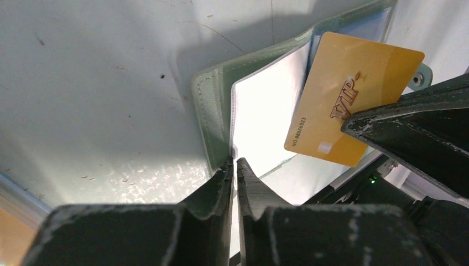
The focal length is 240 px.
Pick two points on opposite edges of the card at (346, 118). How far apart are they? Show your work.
Actual span ≈ 8.3 cm
Opposite edges: (331, 161), (374, 42)
Span in the image = √((374 − 331)² + (161 − 42)²) = 127 px
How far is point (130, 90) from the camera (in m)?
0.095
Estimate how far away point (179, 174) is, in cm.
13.6
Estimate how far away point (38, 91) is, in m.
0.078
